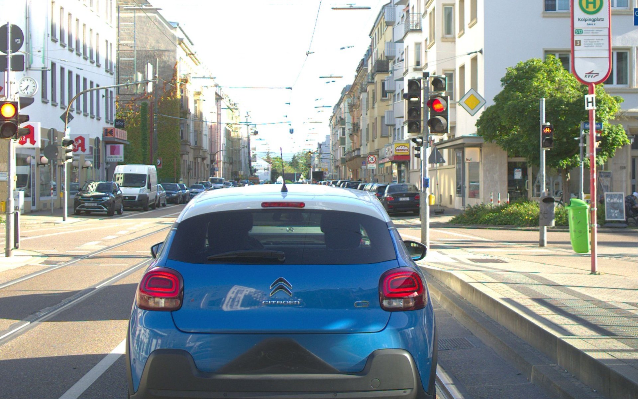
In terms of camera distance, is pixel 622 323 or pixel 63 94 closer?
pixel 622 323

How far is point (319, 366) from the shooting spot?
5795mm

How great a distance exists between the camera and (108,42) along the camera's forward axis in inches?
2720

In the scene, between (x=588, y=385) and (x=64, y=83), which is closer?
(x=588, y=385)

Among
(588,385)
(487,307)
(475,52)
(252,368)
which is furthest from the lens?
(475,52)

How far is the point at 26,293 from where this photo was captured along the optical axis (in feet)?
50.9

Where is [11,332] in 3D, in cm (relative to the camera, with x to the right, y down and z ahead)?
(-312, 138, 1161)

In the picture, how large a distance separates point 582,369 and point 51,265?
47.0 ft

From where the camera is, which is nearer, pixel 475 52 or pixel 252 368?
pixel 252 368

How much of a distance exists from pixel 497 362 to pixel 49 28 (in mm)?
44387

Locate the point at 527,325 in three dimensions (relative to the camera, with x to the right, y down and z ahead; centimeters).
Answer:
(186, 114, 1005)

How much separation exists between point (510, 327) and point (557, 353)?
2.04 metres

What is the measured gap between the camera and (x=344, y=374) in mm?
5792

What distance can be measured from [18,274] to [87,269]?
1.54m

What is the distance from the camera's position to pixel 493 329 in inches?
421

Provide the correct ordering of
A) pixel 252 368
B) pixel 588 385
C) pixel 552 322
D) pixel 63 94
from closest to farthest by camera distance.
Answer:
pixel 252 368, pixel 588 385, pixel 552 322, pixel 63 94

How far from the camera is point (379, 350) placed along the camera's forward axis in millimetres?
5828

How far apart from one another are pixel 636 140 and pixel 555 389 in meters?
33.4

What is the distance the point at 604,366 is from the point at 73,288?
33.5 ft

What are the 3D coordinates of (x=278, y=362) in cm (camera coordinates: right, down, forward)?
(-19, 82, 563)

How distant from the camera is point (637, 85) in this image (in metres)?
47.6

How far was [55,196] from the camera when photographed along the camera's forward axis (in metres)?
54.5

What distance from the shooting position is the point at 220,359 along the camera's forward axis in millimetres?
5779
